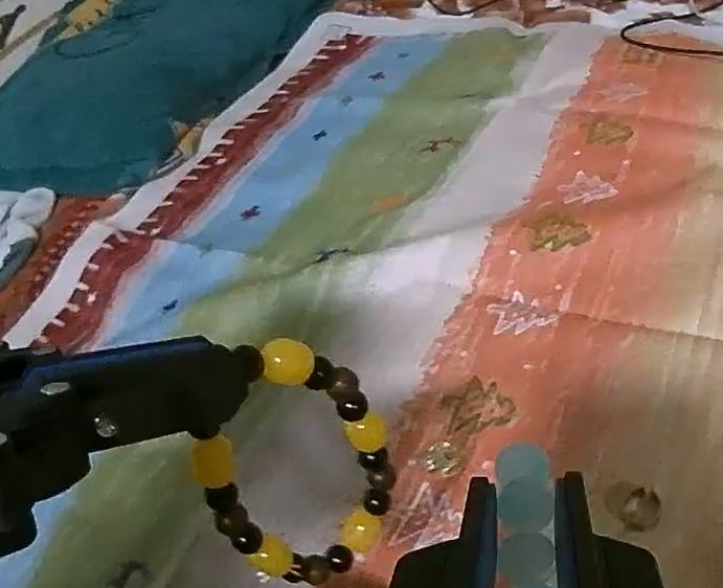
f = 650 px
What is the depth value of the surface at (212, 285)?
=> 0.484 m
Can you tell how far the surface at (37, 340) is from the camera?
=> 0.517 m
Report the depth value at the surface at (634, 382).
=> 0.309 m
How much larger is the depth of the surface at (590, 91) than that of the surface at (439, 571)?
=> 0.433 m
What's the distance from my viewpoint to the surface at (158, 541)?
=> 0.326 m
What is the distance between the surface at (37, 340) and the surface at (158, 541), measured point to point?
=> 0.275 m
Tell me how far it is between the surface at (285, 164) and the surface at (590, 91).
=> 0.283 m
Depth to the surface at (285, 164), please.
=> 0.591 m
